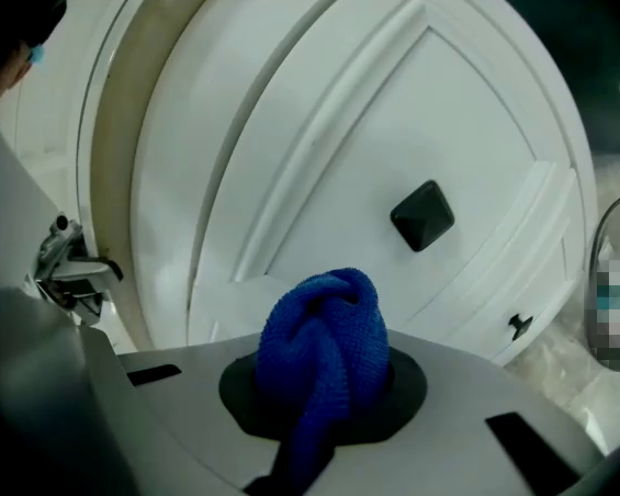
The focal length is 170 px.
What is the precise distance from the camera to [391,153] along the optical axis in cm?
7.5

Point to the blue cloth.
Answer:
[326, 323]

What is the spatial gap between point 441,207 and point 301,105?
0.093m

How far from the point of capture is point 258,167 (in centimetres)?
8.4

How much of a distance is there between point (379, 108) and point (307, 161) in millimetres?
49

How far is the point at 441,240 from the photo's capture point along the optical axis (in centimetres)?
8.4

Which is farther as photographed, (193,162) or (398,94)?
(193,162)

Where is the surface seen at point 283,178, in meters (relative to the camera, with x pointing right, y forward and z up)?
(-0.015, 0.085, 0.037)

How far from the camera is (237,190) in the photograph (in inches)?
3.56

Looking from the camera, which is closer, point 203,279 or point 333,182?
point 333,182

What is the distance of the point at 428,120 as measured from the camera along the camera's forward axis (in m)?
0.062

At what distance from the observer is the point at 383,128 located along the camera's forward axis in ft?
0.232

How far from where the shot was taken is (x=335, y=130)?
0.241ft

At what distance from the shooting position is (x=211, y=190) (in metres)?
0.096

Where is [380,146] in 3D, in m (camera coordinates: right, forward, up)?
(0.037, 0.075, 0.054)

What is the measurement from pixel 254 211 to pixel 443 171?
0.368 feet

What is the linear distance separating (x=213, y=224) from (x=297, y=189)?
2.39 inches

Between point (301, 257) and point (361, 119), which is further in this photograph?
point (301, 257)

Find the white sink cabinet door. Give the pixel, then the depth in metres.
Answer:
(331,147), 0.078 metres

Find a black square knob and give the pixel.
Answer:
(423, 215)
